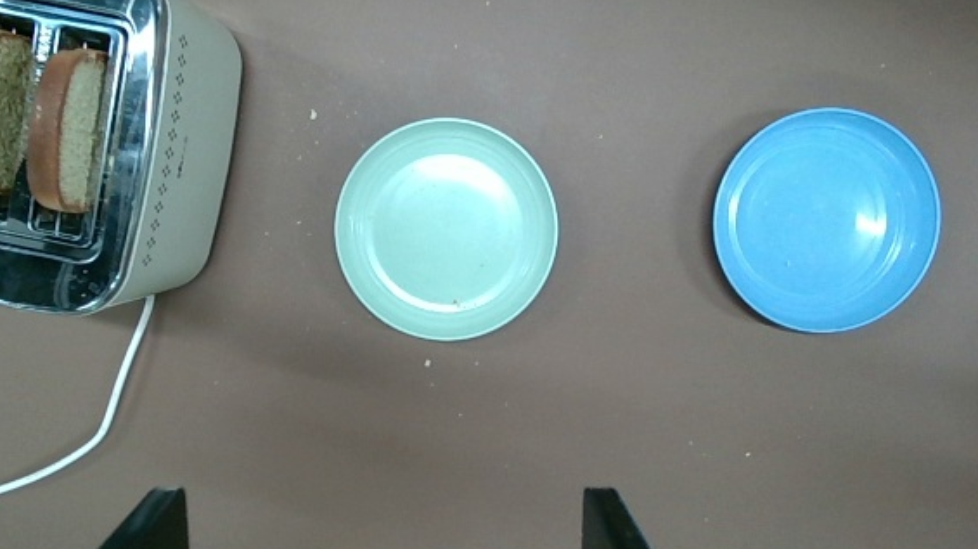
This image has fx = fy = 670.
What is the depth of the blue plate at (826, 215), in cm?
58.4
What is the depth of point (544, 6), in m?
0.61
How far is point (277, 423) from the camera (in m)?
0.64
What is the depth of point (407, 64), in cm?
61.5
